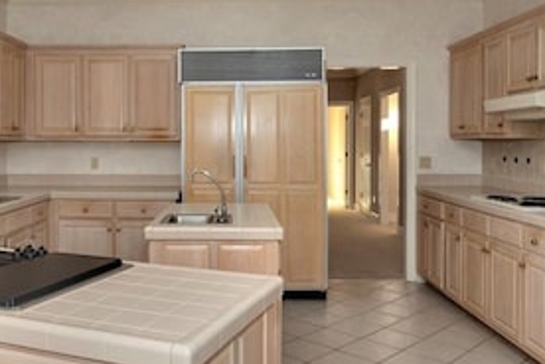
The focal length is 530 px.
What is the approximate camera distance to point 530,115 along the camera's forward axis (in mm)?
3761

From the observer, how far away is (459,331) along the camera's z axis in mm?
4085

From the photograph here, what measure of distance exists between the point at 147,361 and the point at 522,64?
3.71 meters

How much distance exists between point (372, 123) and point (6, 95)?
6.80 meters

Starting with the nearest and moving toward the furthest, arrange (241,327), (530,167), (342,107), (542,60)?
(241,327)
(542,60)
(530,167)
(342,107)

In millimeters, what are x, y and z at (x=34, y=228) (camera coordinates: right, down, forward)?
(-1942, 371, 4169)

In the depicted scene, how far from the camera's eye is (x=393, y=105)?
8900mm

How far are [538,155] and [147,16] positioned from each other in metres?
3.58

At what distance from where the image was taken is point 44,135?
15.4 ft

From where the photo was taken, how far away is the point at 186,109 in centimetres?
455

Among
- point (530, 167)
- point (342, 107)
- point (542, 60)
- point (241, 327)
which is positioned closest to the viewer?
point (241, 327)

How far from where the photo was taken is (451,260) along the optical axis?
454 cm

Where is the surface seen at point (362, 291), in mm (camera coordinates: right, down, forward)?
(779, 980, 5028)

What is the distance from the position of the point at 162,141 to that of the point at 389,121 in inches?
197

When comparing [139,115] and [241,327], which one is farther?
[139,115]

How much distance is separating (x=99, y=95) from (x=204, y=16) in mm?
1254

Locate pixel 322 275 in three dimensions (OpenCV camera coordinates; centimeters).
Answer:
(40, 79, 471)

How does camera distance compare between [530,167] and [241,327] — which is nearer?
[241,327]

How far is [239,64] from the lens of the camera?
4.55m

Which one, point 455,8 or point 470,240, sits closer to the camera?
point 470,240

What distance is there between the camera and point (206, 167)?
4630mm

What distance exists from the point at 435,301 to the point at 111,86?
341 cm

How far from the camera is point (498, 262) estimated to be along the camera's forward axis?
12.4 feet
